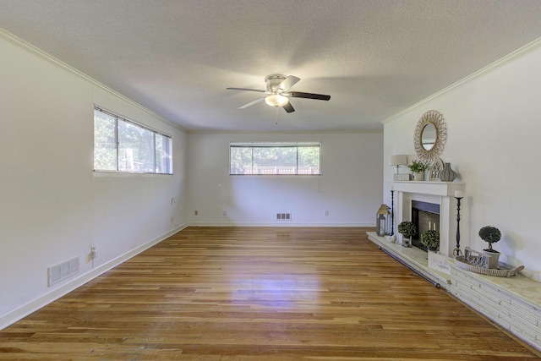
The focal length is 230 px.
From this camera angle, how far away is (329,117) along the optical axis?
4480 millimetres

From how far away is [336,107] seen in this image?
3.82 meters

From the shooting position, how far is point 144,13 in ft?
5.31

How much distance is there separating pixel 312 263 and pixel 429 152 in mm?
2335

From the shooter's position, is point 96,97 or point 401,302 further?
point 96,97

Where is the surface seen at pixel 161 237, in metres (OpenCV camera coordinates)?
(-2.15, 1.14, 4.60)

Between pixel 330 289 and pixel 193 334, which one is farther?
pixel 330 289

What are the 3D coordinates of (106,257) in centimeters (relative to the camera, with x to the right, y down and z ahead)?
(-219, 103, 310)

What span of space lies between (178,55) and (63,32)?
85 cm

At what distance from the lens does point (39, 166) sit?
220cm

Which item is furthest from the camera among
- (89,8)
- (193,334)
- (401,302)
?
(401,302)

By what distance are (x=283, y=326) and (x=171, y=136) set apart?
14.4ft

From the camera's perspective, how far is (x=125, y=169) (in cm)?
353

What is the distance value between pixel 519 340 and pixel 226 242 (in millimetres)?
3878

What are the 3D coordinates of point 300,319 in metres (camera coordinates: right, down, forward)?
(0.26, 1.23, 2.05)

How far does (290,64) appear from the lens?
91.6 inches

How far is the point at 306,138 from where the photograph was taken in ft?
19.2

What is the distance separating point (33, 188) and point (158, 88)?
168 centimetres

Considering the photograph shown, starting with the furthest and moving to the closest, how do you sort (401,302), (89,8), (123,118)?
(123,118)
(401,302)
(89,8)

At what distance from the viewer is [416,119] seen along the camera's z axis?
366 cm

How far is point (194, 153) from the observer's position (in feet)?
19.5

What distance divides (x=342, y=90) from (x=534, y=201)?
2175 millimetres

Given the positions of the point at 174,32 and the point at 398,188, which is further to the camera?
the point at 398,188
